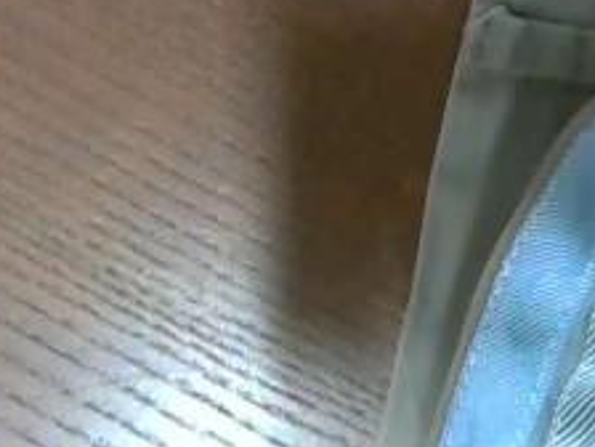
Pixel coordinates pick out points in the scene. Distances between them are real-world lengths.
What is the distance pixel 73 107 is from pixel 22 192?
1.9 cm

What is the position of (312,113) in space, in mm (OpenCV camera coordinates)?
(3, -21, 168)

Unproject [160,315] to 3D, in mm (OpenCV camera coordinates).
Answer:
(-25, 18, 175)

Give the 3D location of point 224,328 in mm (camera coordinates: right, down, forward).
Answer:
(-13, 20, 174)

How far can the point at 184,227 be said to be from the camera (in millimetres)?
173

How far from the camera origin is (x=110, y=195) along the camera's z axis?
0.174 m

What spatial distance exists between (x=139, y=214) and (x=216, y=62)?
0.032 metres

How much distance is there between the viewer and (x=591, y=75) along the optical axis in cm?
15.9

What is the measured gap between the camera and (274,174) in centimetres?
17.0

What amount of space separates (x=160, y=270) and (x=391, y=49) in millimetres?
61

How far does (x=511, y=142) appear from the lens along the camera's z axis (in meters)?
0.163

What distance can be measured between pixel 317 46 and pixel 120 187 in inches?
1.81

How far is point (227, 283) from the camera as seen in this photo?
173 mm

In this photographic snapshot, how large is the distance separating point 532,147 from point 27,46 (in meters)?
0.096

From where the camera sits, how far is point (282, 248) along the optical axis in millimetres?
171

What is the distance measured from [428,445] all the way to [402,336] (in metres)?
0.022

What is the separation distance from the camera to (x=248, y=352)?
0.174 metres

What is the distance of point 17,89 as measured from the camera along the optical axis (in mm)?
175
